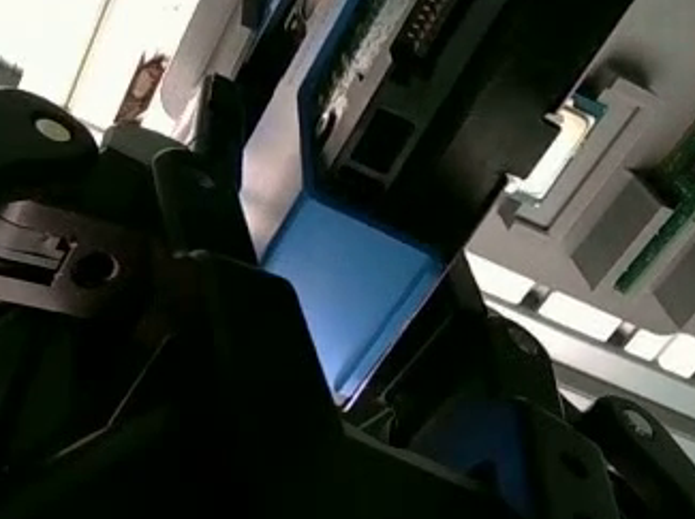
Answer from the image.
**Could you figure out which of the surface at (456, 394) and the surface at (377, 505) is farther away?**
The surface at (456, 394).

**Can you measure the surface at (377, 505) to the surface at (336, 225)? Roughly is fine.**
4cm.

**From where the camera sits, does the surface at (257, 171) lie nearer than the surface at (13, 496)? Yes or no?**
No.

**Less than 60cm between the lens and the surface at (674, 300)? Yes or no?**
Yes.

**Range to the surface at (422, 485)? Roughly is fine.**
9cm.

**Say the depth of the surface at (336, 225). Roughly is fine.**
11cm.

